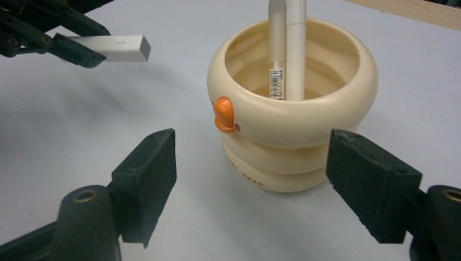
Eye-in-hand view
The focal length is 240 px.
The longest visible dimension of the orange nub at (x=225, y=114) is 0.8 in.
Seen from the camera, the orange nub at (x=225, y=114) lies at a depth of 5.1 in.
